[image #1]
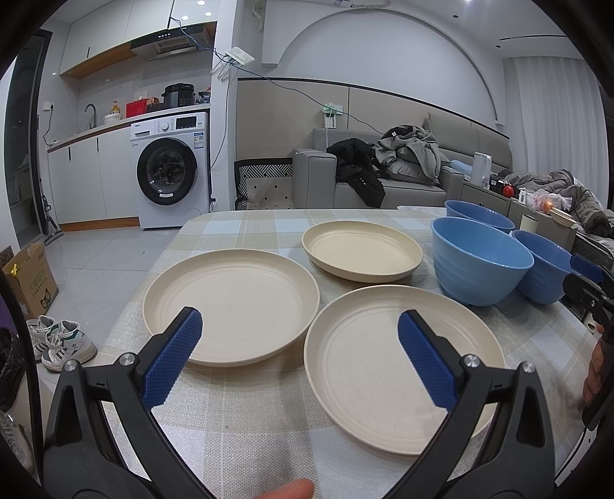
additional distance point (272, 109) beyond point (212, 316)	1.76 meters
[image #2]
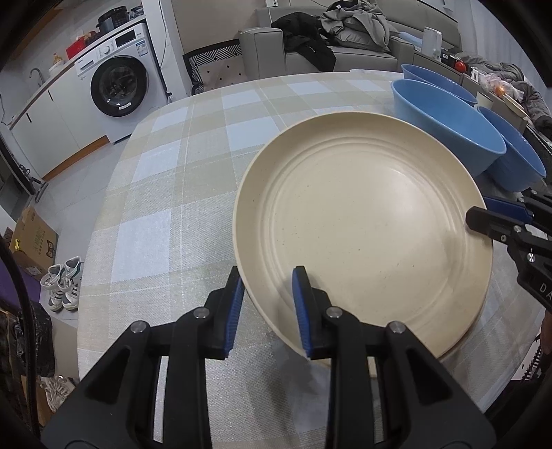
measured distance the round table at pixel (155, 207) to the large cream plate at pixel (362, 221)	0.26 meters
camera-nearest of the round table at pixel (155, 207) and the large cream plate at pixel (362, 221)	the large cream plate
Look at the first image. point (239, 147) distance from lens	2.18 meters
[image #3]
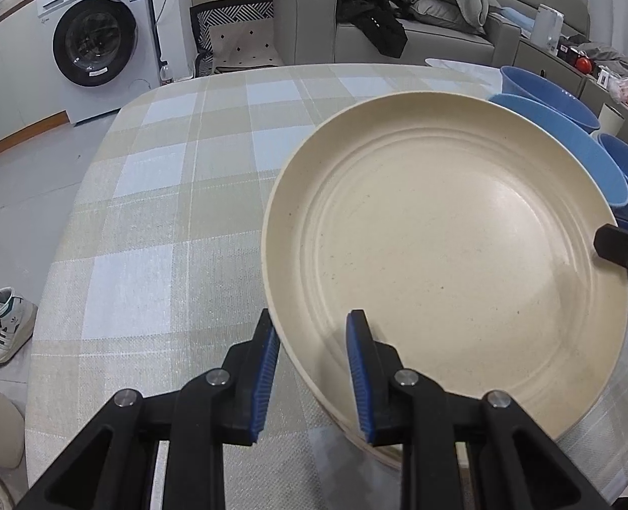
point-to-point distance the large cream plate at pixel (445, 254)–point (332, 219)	0.08 meters
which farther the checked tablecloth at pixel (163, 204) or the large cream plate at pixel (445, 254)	the checked tablecloth
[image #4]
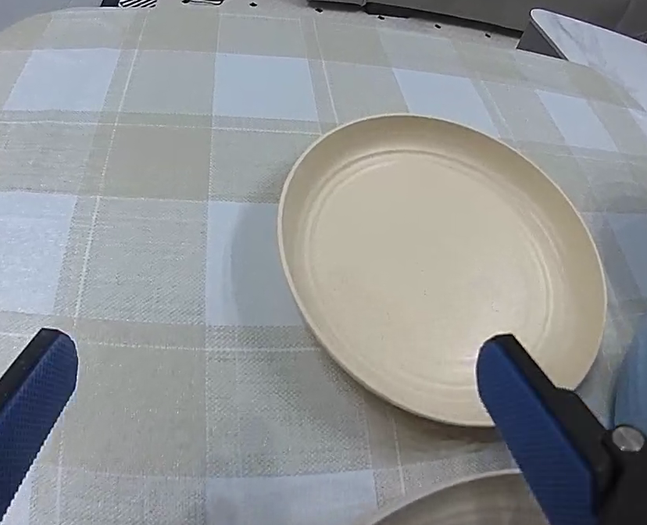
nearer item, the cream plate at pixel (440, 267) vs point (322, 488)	point (322, 488)
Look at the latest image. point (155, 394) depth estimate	0.24 meters
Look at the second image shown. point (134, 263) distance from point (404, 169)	0.33 meters
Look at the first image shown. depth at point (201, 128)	1.79 meters
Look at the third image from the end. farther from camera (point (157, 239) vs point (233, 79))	point (233, 79)
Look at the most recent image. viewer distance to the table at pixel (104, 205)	0.30 meters
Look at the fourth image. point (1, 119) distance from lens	0.32 meters
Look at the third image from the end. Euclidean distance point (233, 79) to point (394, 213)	2.47 meters
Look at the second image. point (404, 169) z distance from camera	0.19 meters
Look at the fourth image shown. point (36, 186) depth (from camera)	0.30 meters
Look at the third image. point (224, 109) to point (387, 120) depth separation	0.28 meters
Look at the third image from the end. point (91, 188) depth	1.40 meters
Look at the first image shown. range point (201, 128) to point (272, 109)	0.74 meters
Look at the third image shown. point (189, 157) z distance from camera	0.39 meters
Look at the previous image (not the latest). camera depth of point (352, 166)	0.19 meters
